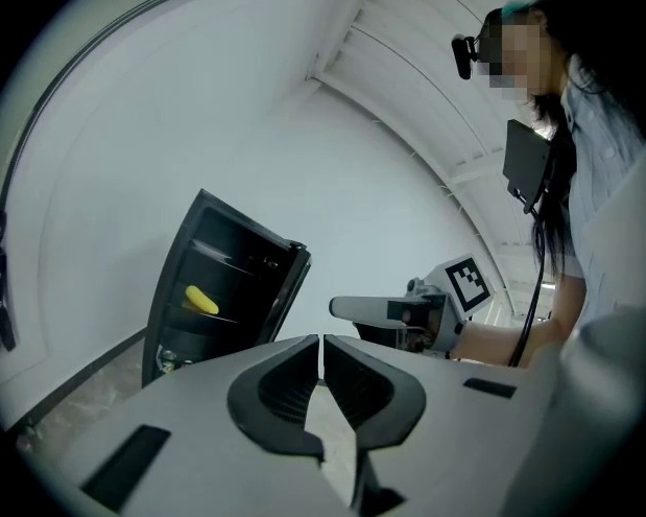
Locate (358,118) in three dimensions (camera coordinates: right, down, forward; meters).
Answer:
(0.379, -1.488, 1.319)

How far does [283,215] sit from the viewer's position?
1.119 meters

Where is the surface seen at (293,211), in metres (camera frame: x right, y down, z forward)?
(-0.219, -0.353, 1.143)

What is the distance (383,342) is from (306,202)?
114.4cm

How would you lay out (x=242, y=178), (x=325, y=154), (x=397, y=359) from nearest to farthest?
(x=397, y=359) → (x=242, y=178) → (x=325, y=154)

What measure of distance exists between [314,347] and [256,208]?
3.749 feet

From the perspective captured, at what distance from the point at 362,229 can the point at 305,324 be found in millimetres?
932

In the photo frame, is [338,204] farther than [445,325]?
Yes

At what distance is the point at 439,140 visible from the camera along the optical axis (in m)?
1.303

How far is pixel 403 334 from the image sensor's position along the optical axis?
18.1 cm

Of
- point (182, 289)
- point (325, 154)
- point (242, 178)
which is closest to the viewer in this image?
point (182, 289)

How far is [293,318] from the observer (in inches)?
46.27

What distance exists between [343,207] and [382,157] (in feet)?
2.548

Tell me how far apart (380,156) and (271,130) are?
1075 millimetres

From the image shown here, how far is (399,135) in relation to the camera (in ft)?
4.612

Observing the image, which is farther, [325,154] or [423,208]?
[423,208]

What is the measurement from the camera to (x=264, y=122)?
101.3 centimetres

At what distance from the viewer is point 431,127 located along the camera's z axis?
1.227 metres

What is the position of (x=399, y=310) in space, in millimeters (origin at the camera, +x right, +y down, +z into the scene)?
(78, 54, 149)

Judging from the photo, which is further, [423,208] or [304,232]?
[423,208]

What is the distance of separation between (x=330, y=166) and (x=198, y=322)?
1427mm

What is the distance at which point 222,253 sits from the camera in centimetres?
57.3

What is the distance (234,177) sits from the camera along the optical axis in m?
0.973
